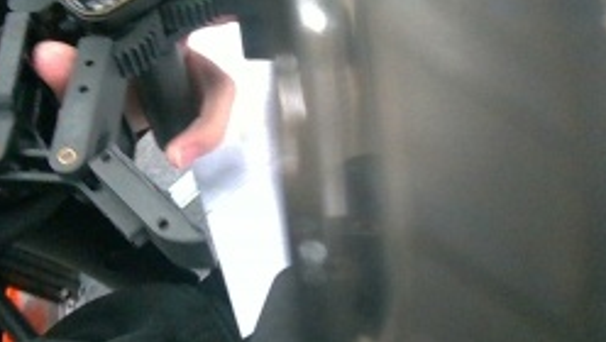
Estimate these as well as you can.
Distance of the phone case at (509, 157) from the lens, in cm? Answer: 5.8 centimeters.
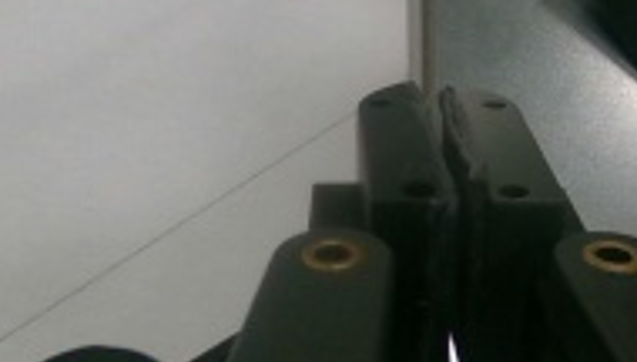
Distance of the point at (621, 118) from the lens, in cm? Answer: 13.7 centimeters.
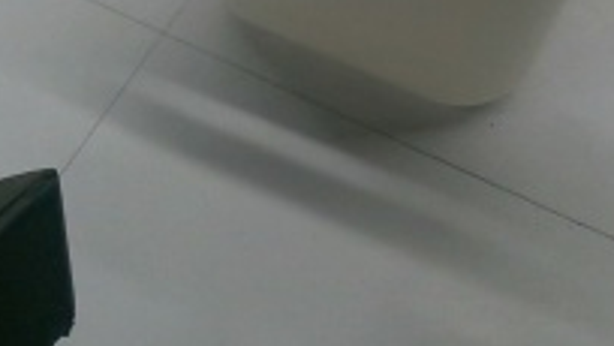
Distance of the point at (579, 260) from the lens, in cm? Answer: 15.6 centimeters.
